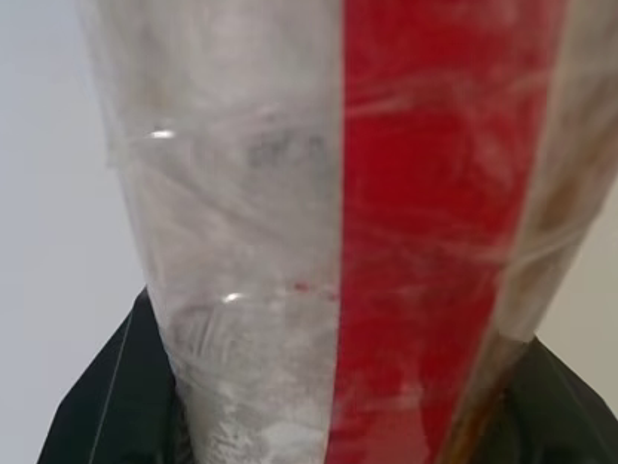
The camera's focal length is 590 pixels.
<question>Camera distance of point (593, 437)? Round it.</question>
<answer>About 7 cm</answer>
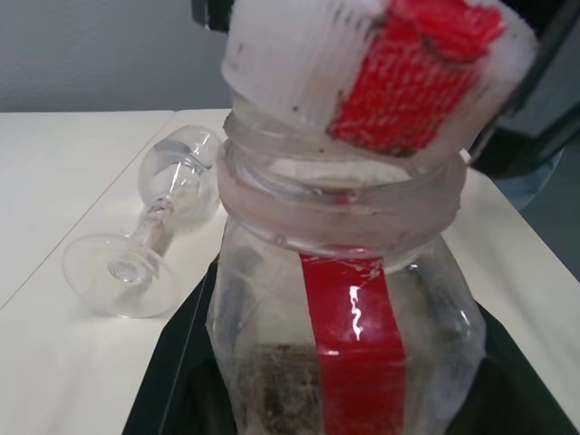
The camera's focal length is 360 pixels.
<question>Camera distance of point (350, 33)? Round it.</question>
<answer>About 7 cm</answer>
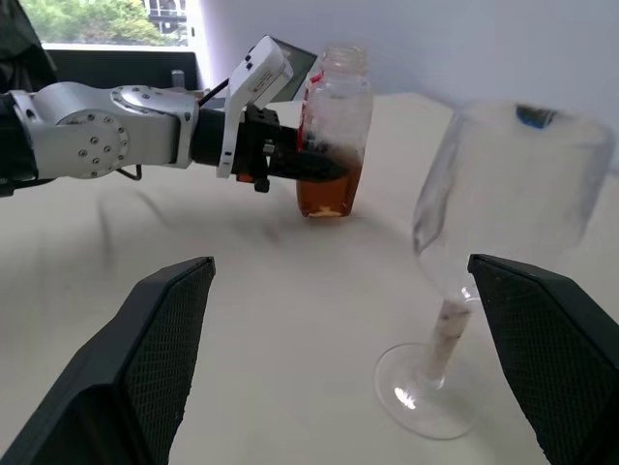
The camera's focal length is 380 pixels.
<question>Camera distance of point (215, 116)? Round it.</question>
<answer>About 34 cm</answer>
